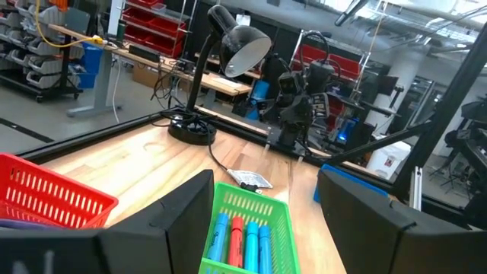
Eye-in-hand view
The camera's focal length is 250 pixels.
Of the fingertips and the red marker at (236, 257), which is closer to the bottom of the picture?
the red marker at (236, 257)
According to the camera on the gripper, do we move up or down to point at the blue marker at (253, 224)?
down
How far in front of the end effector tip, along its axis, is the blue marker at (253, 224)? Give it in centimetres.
20.2 centimetres
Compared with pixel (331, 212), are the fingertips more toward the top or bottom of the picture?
top
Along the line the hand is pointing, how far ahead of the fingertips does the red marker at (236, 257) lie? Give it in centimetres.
13.3 centimetres
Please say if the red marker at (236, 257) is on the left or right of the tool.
left
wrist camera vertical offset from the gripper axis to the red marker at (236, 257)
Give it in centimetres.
18.0 centimetres down
